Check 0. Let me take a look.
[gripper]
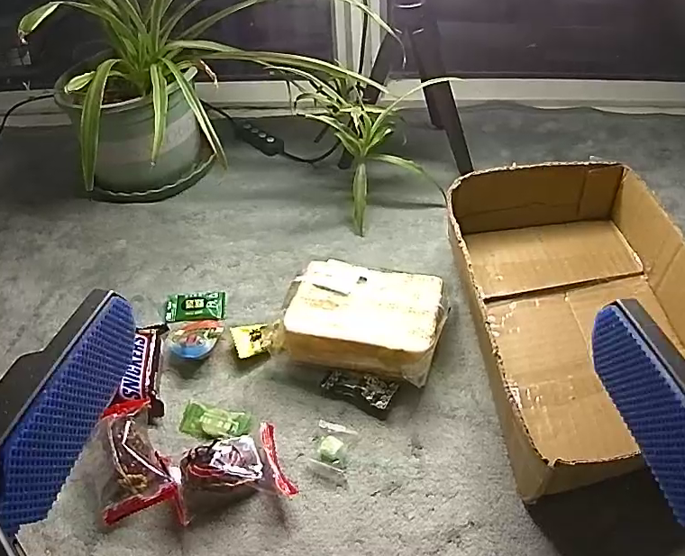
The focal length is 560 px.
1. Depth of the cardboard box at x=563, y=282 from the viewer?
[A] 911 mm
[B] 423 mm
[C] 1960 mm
B
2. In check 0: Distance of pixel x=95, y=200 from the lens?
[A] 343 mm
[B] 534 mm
B
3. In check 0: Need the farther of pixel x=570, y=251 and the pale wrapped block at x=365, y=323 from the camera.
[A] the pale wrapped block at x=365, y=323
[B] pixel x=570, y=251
B
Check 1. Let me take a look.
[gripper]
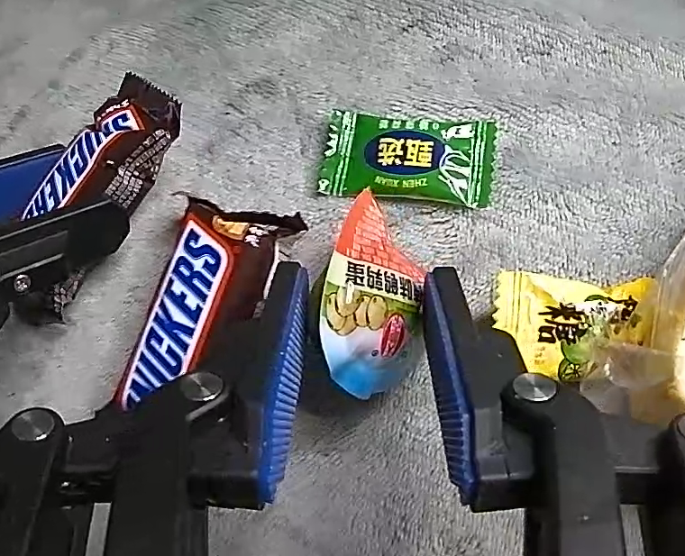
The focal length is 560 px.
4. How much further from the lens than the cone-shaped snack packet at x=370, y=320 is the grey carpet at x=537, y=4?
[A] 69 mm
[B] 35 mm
B
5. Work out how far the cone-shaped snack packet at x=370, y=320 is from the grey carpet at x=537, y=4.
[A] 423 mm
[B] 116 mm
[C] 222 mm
B
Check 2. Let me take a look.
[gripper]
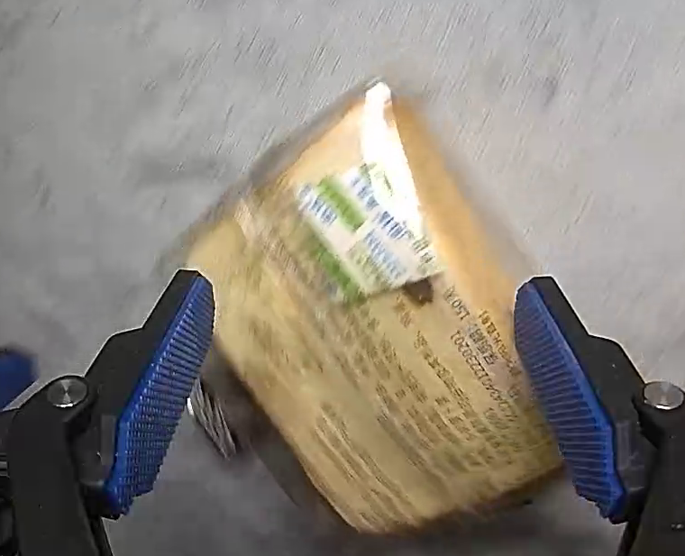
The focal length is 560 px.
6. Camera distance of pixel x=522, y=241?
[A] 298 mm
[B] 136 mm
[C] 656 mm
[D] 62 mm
B
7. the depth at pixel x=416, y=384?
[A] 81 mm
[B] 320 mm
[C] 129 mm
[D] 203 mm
C
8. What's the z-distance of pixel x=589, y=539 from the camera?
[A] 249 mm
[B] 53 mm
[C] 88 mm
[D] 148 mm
D
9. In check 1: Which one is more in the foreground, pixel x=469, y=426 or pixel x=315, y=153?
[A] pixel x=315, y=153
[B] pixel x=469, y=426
B
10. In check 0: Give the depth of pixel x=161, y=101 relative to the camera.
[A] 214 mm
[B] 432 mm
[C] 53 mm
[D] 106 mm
B
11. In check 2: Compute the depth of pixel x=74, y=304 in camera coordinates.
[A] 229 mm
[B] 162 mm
A
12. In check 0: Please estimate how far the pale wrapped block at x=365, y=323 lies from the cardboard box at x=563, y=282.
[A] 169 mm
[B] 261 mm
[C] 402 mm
A
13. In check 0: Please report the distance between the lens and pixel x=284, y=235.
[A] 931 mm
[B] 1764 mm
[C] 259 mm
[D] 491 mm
D
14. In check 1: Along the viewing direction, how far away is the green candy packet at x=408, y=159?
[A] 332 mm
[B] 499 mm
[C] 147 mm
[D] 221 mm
C
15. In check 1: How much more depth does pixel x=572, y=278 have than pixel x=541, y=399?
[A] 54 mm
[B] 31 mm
A
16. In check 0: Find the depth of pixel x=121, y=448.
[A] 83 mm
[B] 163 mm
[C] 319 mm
C
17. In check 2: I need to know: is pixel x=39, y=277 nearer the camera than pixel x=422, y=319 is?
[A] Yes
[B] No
B
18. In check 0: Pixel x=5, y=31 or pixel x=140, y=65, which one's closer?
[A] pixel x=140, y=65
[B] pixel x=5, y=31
A
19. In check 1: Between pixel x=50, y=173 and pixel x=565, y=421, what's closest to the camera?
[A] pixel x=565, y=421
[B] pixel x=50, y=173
A
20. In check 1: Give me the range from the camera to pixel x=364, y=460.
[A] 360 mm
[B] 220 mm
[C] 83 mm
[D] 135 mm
D
